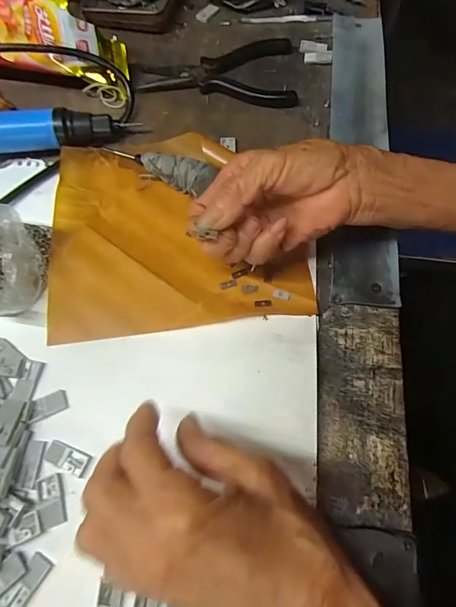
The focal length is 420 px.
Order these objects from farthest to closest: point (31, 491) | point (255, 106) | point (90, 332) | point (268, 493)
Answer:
point (255, 106) → point (90, 332) → point (31, 491) → point (268, 493)

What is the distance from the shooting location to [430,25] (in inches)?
50.11

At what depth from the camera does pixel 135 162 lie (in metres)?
0.37

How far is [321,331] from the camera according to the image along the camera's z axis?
29.8 centimetres

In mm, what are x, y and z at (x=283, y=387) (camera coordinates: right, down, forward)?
(37, 54, 276)

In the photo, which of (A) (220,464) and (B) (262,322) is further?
(B) (262,322)

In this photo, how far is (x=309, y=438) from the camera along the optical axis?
0.27 m

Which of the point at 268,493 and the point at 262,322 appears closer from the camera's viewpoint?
the point at 268,493

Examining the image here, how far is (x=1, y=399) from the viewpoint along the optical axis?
11.59 inches

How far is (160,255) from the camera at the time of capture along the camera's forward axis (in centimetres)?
33.1

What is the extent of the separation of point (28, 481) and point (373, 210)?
278 millimetres

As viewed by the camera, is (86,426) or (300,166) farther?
(86,426)

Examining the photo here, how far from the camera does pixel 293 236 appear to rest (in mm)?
271

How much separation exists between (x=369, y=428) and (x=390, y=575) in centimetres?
7.7

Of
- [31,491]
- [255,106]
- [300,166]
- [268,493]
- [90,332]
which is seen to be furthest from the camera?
[255,106]

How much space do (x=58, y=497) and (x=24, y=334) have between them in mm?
116

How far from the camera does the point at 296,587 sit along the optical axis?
0.507 ft

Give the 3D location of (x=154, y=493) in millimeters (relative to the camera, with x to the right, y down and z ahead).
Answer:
(-27, 71, 165)

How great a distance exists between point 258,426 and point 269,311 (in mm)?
81

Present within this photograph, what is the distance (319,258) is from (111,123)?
0.22 meters

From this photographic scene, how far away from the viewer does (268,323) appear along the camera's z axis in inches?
11.84

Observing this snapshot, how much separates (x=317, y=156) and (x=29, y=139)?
0.27m

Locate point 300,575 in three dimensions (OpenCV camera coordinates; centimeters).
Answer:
(2.6, 9.7, 15.6)
